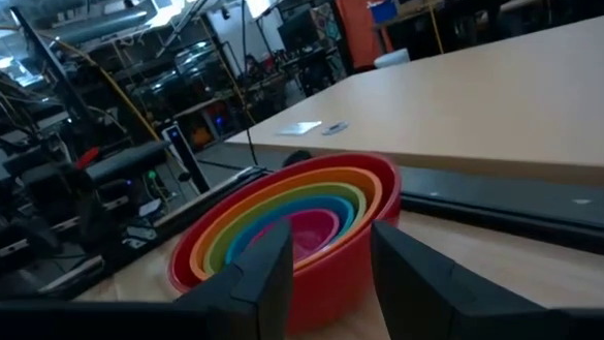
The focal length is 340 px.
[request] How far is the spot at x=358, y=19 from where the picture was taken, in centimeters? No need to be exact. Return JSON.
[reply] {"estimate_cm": 354}
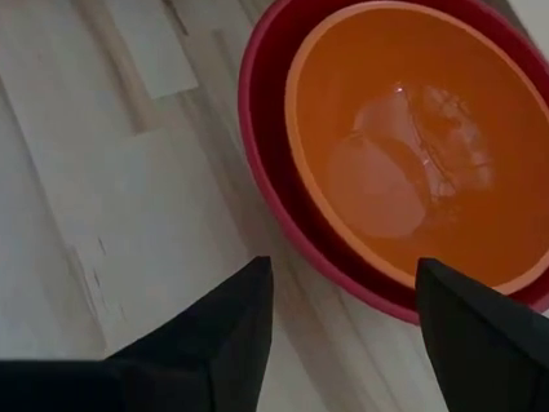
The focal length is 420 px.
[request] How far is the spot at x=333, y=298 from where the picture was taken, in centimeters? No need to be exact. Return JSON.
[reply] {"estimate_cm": 31}
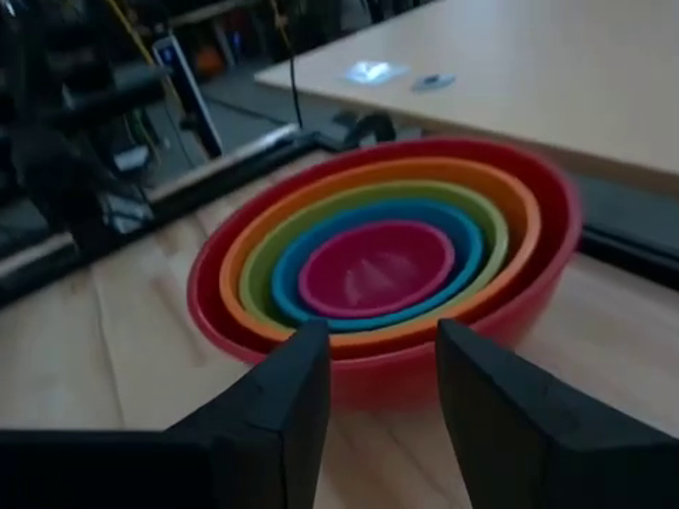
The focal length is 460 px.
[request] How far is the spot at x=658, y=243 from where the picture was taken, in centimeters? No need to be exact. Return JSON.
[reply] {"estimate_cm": 36}
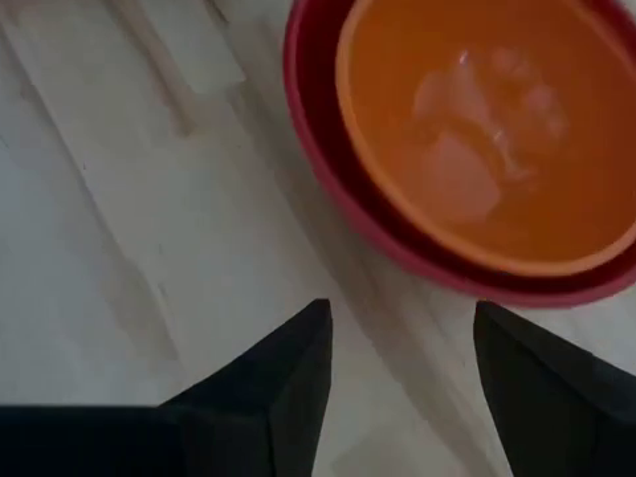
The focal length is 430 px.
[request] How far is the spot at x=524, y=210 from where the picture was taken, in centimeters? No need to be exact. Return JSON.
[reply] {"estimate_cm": 28}
